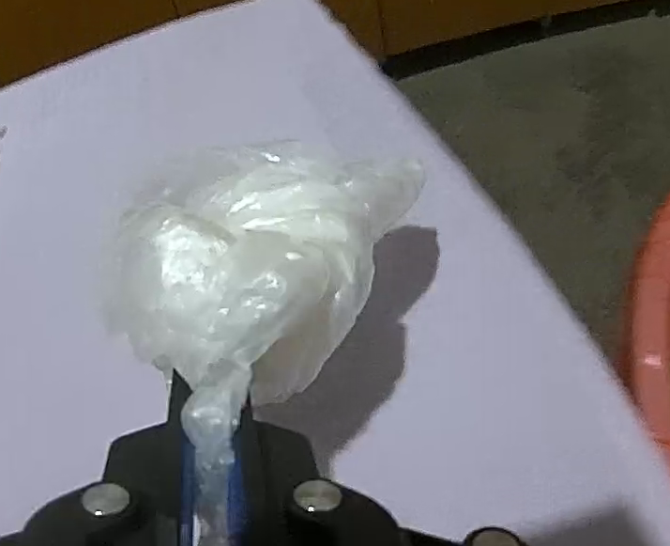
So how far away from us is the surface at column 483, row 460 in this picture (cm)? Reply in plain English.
In camera coordinates, the surface at column 483, row 460 has a depth of 15.1cm.
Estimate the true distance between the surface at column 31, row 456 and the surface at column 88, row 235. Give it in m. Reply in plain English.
Measured point to point, the surface at column 31, row 456 and the surface at column 88, row 235 are 0.107m apart.
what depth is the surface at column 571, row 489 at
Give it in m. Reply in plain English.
The surface at column 571, row 489 appears at a camera distance of 0.138m.
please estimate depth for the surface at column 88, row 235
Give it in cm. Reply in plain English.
From where the picture was taken, the surface at column 88, row 235 is about 23.9cm away.
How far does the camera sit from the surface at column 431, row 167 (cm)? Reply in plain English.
The distance from the camera to the surface at column 431, row 167 is 22.2cm.
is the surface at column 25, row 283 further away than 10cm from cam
yes
